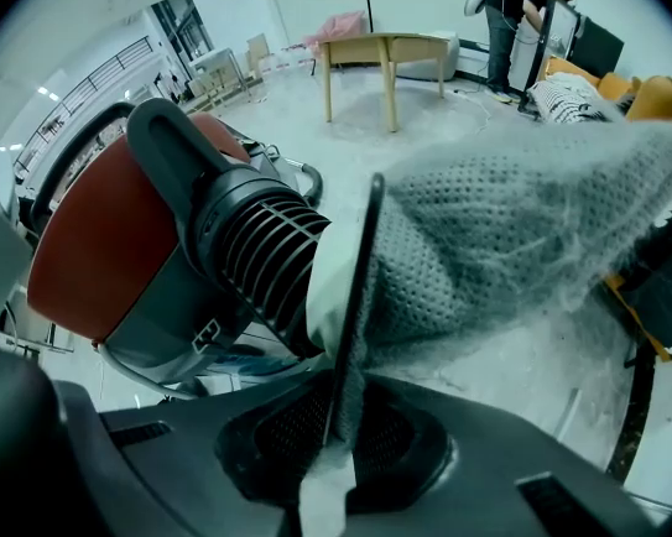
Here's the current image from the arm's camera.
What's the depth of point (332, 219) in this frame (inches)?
23
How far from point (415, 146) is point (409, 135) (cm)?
11
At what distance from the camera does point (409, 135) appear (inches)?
30
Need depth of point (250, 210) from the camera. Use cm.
7
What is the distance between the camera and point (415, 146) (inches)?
28
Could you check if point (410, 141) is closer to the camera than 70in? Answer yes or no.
yes
